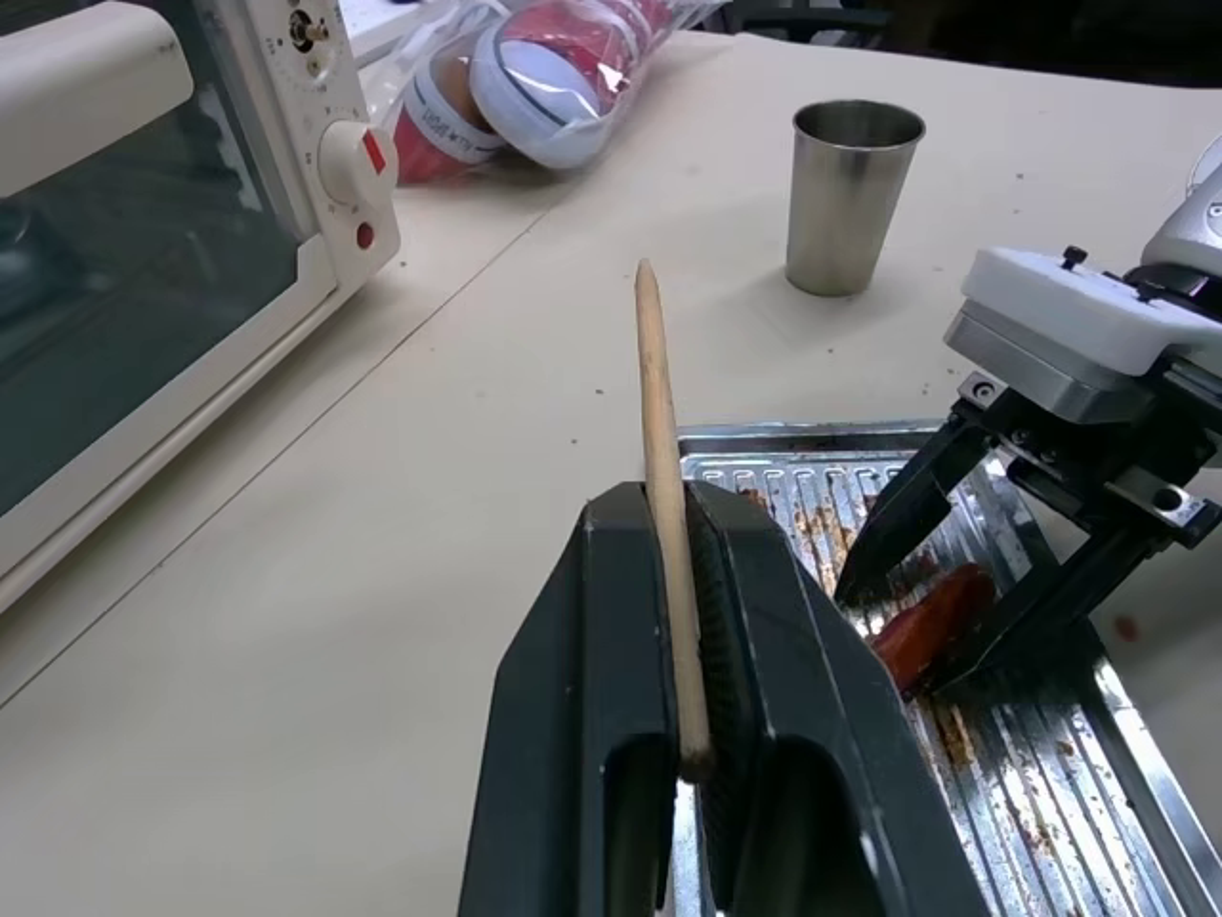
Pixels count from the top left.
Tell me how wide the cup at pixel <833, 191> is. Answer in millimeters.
51 mm
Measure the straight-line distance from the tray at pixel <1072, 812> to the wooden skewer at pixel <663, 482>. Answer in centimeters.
18.9 cm
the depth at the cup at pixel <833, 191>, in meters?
0.362 m
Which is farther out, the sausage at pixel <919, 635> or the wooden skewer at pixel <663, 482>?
The sausage
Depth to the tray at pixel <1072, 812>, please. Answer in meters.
0.203 m
